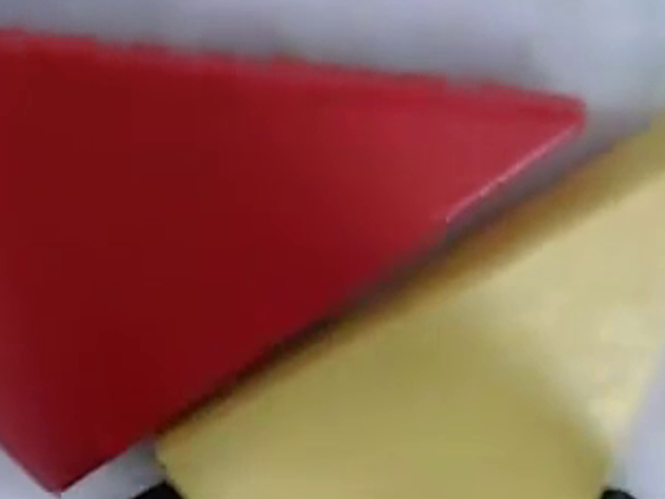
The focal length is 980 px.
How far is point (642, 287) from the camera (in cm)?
10.3
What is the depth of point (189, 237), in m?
0.100
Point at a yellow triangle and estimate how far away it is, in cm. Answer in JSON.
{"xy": [399, 482], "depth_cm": 11.3}
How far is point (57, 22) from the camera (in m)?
0.097
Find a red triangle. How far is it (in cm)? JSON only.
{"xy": [88, 230], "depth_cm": 9.9}
